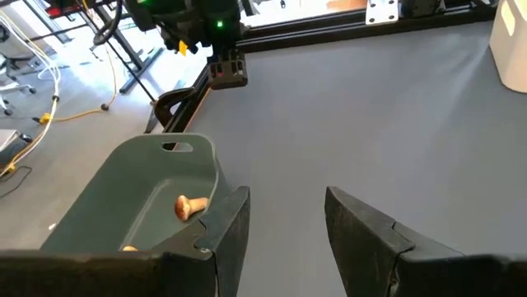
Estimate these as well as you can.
To reach the grey-teal bin at (141, 194), the hand has to go left.
